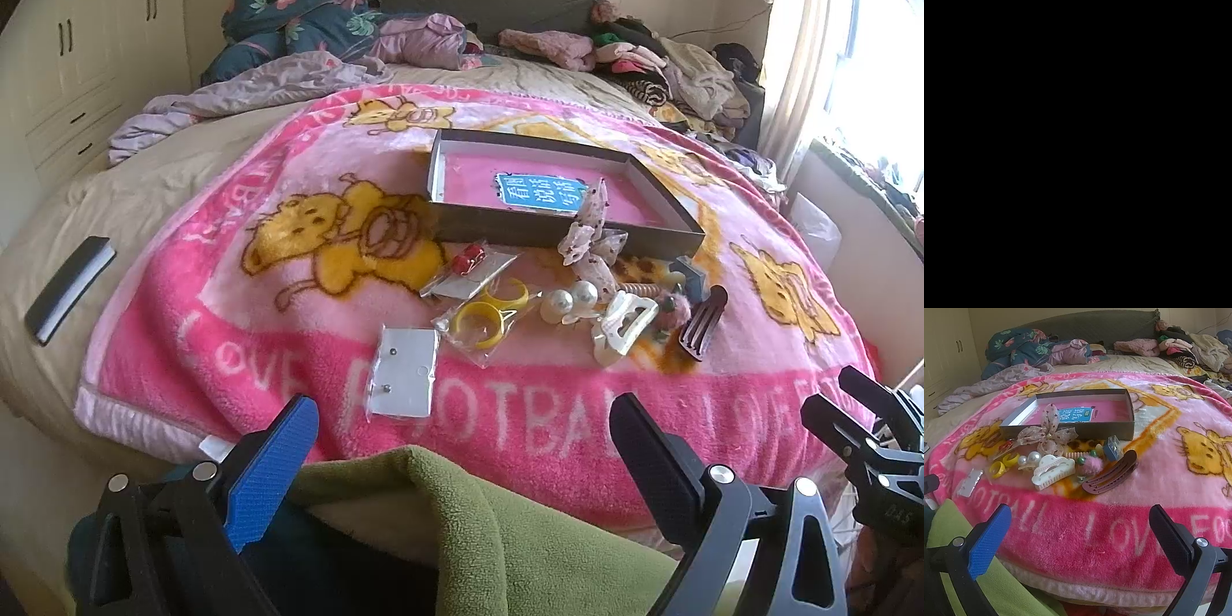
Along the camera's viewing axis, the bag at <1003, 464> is 26 cm out.
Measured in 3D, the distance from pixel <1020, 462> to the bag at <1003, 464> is 4 cm.
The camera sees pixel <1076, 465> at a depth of 22 cm.
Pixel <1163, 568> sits 12 cm from the camera.
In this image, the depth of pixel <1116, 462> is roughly 23 cm.
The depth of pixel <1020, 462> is 24 cm.
